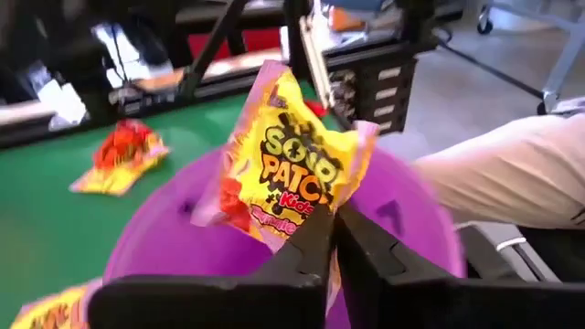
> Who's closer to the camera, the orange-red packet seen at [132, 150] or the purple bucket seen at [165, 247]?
Going with the purple bucket.
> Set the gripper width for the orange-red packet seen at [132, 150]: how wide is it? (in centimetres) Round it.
roughly 7 cm
